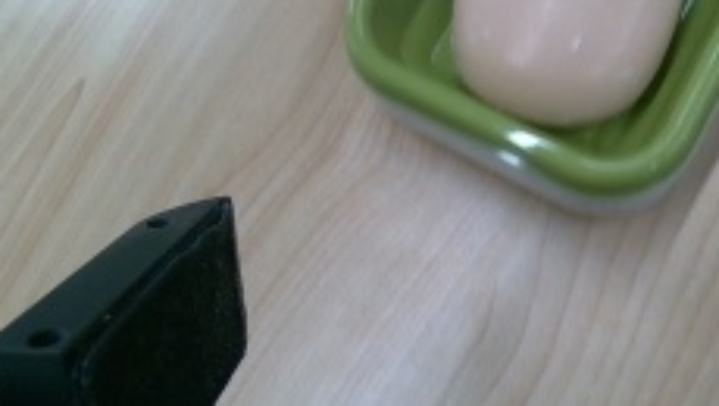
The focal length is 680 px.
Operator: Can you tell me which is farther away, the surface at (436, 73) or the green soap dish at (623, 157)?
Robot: The farther one is the surface at (436, 73).
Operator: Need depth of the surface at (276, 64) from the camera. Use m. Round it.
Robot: I'd say 0.22 m.
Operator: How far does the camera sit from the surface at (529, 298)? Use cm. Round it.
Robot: 18 cm, roughly.
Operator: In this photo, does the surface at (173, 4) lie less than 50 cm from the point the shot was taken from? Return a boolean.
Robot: true
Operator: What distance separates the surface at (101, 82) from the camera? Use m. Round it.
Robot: Its depth is about 0.25 m.
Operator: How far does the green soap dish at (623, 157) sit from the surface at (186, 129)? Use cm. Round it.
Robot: Roughly 14 cm.
